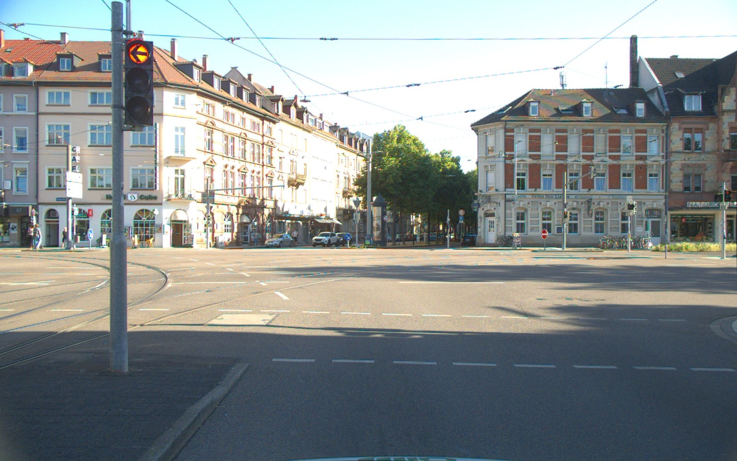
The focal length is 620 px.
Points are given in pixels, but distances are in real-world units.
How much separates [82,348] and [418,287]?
9.15 metres

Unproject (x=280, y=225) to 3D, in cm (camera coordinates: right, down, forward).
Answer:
(-1194, -13, 7901)

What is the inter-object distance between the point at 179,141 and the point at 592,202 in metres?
39.0

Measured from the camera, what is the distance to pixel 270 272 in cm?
1937

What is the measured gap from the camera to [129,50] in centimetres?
606

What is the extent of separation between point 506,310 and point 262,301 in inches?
184

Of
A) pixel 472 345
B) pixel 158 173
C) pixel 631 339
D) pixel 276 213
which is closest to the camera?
pixel 472 345

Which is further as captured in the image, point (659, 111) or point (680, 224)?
point (680, 224)

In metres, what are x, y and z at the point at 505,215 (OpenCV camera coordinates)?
(12.20, -1.01, 57.85)

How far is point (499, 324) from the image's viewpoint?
9664 millimetres

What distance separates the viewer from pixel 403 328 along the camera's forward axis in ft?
30.4

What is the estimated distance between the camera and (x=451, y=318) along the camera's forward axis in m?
10.4

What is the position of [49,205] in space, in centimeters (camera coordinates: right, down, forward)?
(-2992, -184, 5702)

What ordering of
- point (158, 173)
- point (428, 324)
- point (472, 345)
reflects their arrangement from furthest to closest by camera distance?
1. point (158, 173)
2. point (428, 324)
3. point (472, 345)

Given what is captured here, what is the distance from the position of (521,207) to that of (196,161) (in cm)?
3091

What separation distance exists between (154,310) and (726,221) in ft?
196

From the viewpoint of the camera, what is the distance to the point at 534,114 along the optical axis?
63.2 m

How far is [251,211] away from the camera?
69956 millimetres

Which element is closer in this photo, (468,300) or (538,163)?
(468,300)

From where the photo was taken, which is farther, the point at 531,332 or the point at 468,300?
the point at 468,300

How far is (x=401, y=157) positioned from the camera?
70.8 metres

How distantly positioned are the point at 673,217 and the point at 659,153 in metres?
5.94

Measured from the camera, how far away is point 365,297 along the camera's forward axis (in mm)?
12915
